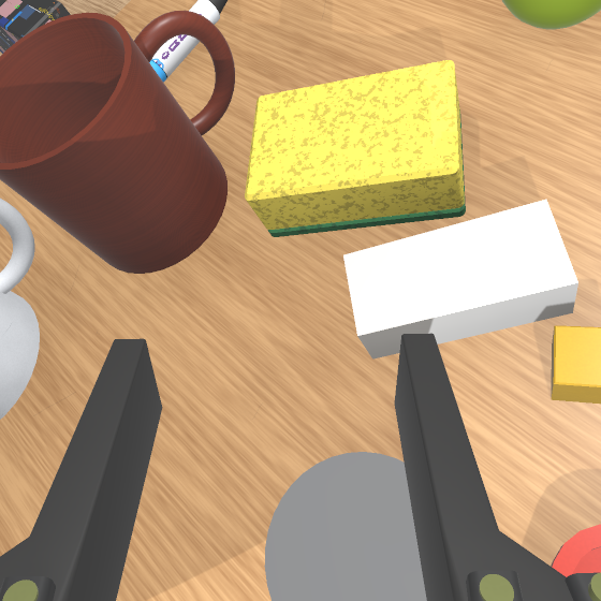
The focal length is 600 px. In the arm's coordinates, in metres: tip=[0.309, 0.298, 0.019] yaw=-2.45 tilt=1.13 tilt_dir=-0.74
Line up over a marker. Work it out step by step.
Marker: pixel (184, 43)
Spot straight below the gripper: (377, 460)
Gap right in the picture ~ -0.096 m
Gap up in the picture ~ 0.248 m
Picture right, in the arm's axes = (cos(yaw), sin(yaw)) = (cos(-2.45), sin(-2.45)) = (-0.770, -0.638)
Picture up, in the arm's axes = (-sin(yaw), cos(yaw)) = (0.638, -0.770)
Move = gap right * picture right + gap up * picture up = -0.096 * (-0.770, -0.638) + 0.248 * (0.638, -0.770) = (0.232, -0.130) m
Target = tip + move = (0.309, 0.298) + (0.232, -0.130) = (0.541, 0.168) m
Distance to move = sqrt(0.232**2 + (-0.130)**2) = 0.266 m
Already lined up (within 0.02 m)? 0.266 >= 0.02, so no
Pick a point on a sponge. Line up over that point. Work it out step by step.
Sponge: pixel (358, 152)
Spot straight below the gripper: (377, 460)
Gap right in the picture ~ 0.009 m (measured parallel to the ground, though from here the point appears left of the landing spot)
Gap up in the picture ~ 0.119 m
Picture right, in the arm's axes = (cos(yaw), sin(yaw)) = (cos(-2.45), sin(-2.45)) = (-0.770, -0.638)
Picture up, in the arm's axes = (-sin(yaw), cos(yaw)) = (0.638, -0.770)
Move = gap right * picture right + gap up * picture up = 0.009 * (-0.770, -0.638) + 0.119 * (0.638, -0.770) = (0.069, -0.097) m
Target = tip + move = (0.309, 0.298) + (0.069, -0.097) = (0.378, 0.201) m
Distance to move = sqrt(0.069**2 + (-0.097)**2) = 0.119 m
Already lined up (within 0.02 m)? 0.119 >= 0.02, so no
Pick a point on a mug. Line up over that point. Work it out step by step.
Mug: pixel (132, 148)
Spot straight below the gripper: (377, 460)
Gap right in the picture ~ -0.077 m
Gap up in the picture ~ 0.117 m
Picture right, in the arm's axes = (cos(yaw), sin(yaw)) = (cos(-2.45), sin(-2.45)) = (-0.770, -0.638)
Picture up, in the arm's axes = (-sin(yaw), cos(yaw)) = (0.638, -0.770)
Move = gap right * picture right + gap up * picture up = -0.077 * (-0.770, -0.638) + 0.117 * (0.638, -0.770) = (0.134, -0.041) m
Target = tip + move = (0.309, 0.298) + (0.134, -0.041) = (0.443, 0.257) m
Distance to move = sqrt(0.134**2 + (-0.041)**2) = 0.140 m
Already lined up (within 0.02 m)? 0.140 >= 0.02, so no
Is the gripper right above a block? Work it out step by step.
Block: pixel (462, 279)
Spot straight below the gripper: (377, 460)
Gap right in the picture ~ 0.041 m
Gap up in the picture ~ 0.058 m
Picture right, in the arm's axes = (cos(yaw), sin(yaw)) = (cos(-2.45), sin(-2.45)) = (-0.770, -0.638)
Picture up, in the arm's axes = (-sin(yaw), cos(yaw)) = (0.638, -0.770)
Move = gap right * picture right + gap up * picture up = 0.041 * (-0.770, -0.638) + 0.058 * (0.638, -0.770) = (0.005, -0.071) m
Target = tip + move = (0.309, 0.298) + (0.005, -0.071) = (0.314, 0.227) m
Distance to move = sqrt(0.005**2 + (-0.071)**2) = 0.071 m
Lined up (within 0.02 m)? 0.071 >= 0.02, so no
